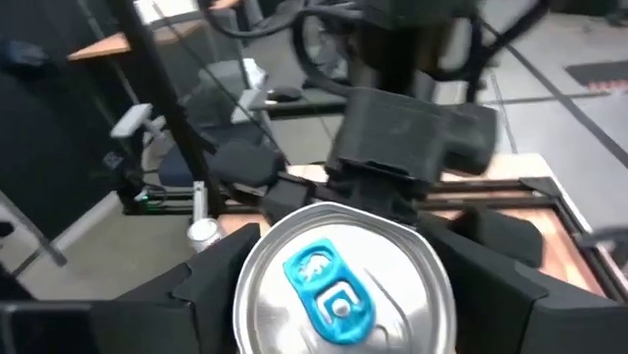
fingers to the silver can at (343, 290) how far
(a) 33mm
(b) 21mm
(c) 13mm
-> a
